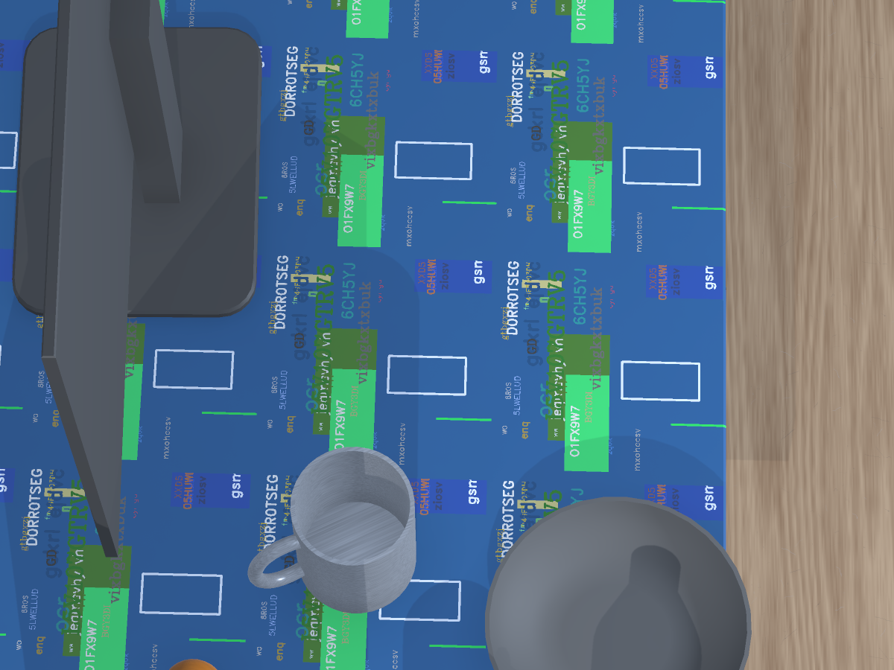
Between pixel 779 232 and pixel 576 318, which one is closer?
pixel 576 318

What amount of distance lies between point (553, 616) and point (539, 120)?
1.204 feet

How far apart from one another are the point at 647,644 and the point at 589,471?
12.9cm

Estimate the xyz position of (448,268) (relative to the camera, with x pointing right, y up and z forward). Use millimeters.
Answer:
(1, 47, 2420)

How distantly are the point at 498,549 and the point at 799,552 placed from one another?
0.792 meters

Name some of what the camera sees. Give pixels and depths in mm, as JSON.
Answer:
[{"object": "mug", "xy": [347, 526], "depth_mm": 2350}]

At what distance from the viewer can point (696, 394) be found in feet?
7.832

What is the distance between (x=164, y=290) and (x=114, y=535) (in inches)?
9.19

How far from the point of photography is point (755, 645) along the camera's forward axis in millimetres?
3058

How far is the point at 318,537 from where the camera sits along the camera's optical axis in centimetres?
234.7

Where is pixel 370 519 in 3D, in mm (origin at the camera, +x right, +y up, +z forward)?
(-52, -125, 2352)

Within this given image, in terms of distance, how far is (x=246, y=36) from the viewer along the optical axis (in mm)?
2471

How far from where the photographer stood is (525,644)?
2314mm

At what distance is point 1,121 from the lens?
2.459 metres

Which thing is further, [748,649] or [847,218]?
[847,218]

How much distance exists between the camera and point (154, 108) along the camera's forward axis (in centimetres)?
227.4

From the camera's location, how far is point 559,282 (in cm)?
241.6

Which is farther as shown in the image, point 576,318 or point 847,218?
point 847,218
